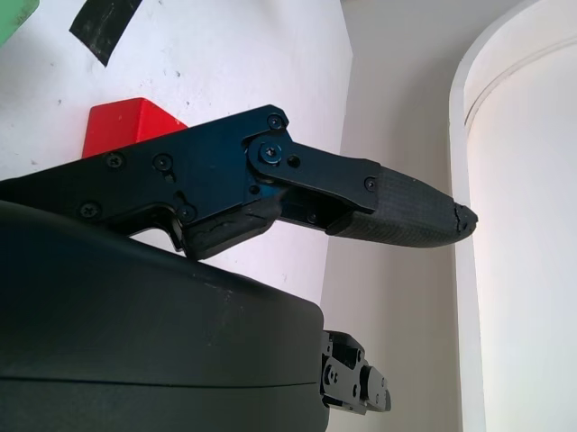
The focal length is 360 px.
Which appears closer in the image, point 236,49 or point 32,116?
point 32,116

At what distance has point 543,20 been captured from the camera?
693mm

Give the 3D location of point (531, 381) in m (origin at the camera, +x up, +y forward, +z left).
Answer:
(-0.225, 0.481, -0.323)

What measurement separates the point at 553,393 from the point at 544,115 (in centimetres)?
47.6

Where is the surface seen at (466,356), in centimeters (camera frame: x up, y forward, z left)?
(-18.2, 45.8, -22.2)

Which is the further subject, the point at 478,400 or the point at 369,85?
the point at 369,85

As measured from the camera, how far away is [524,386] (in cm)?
48.1

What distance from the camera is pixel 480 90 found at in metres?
0.714

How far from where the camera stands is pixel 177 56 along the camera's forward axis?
31.9 centimetres

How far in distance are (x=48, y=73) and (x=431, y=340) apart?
0.588 meters

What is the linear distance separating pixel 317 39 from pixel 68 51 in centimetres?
55.7

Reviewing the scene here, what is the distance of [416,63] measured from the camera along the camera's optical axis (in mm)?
879

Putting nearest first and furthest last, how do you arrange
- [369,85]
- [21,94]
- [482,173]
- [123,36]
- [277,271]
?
[21,94], [123,36], [277,271], [482,173], [369,85]

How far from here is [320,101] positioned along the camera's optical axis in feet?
2.337

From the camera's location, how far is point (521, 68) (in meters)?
0.713

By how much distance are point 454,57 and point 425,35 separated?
0.120 m

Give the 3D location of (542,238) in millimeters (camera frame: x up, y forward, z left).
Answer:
(-35, 555, -390)

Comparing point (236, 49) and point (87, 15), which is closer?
point (87, 15)

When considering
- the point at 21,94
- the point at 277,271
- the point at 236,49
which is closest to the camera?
the point at 21,94

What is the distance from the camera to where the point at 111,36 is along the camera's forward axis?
0.254m

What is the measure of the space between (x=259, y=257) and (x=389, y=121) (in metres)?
0.526

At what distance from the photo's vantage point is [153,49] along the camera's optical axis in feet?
0.961

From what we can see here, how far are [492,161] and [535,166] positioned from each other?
2.69 inches
